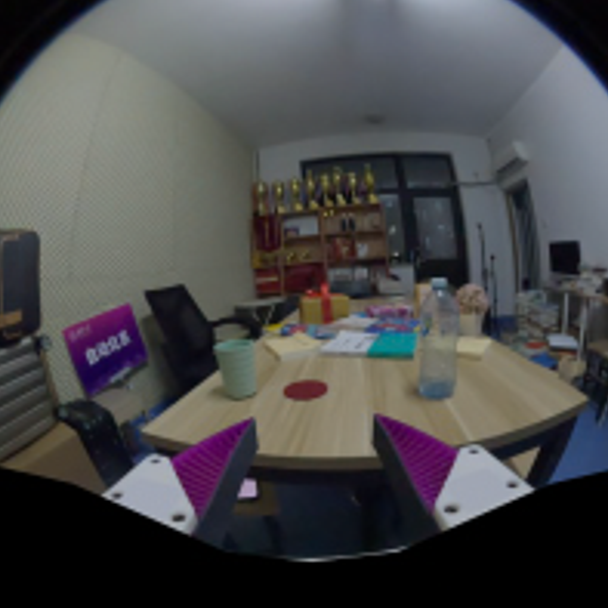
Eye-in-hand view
### Tell me how far into the scene the light wooden desk located at 337,415 sits, measured from the camera. (in m) Roughly is fine.
0.4

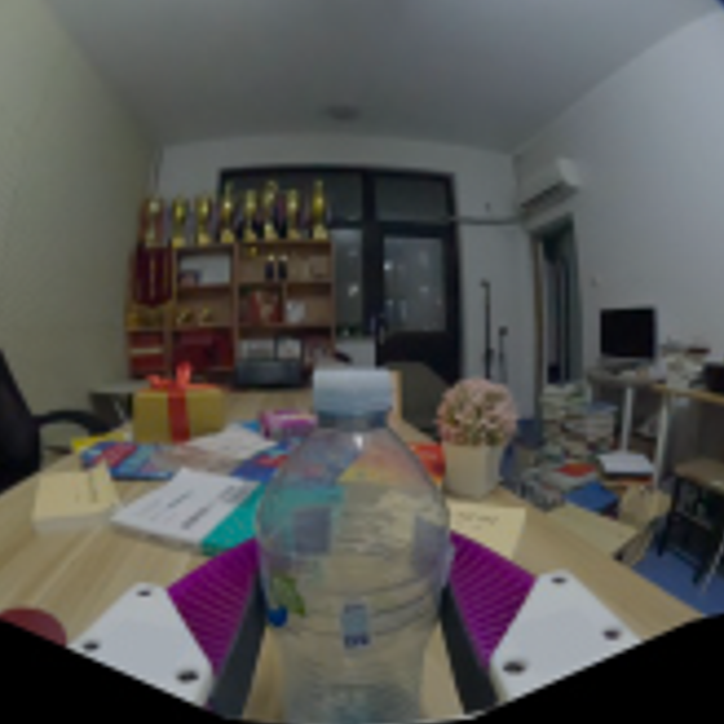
### Tell me how far into the scene point 536,112 sits, measured from the camera. (in m) Roughly is fine.
2.6

